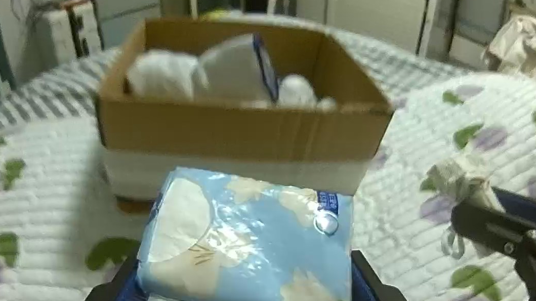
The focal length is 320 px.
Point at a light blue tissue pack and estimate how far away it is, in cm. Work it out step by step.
Pixel: (237, 245)
Edges: (145, 229), (350, 266)
Apparent size = sqrt((350 - 145)^2 + (266 - 229)^2) = 208 px
Physical size: about 6.9 cm
Depth = focal length * physical size / apparent size = 320 * 6.9 / 208 = 10.6 cm
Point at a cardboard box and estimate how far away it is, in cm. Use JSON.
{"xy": [149, 137], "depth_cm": 20.0}
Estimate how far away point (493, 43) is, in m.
1.163
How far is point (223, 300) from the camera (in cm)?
8.8
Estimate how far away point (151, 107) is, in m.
0.186
